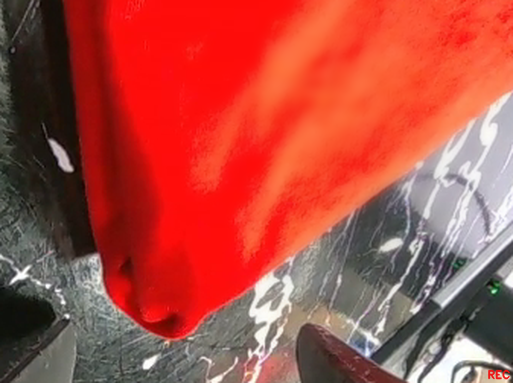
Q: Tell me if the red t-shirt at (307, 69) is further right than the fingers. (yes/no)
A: Yes.
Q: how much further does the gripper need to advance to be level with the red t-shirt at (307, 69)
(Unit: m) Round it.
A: Looking down the gripper's axis, the fingertips are behind the red t-shirt at (307, 69) by 0.04 m.
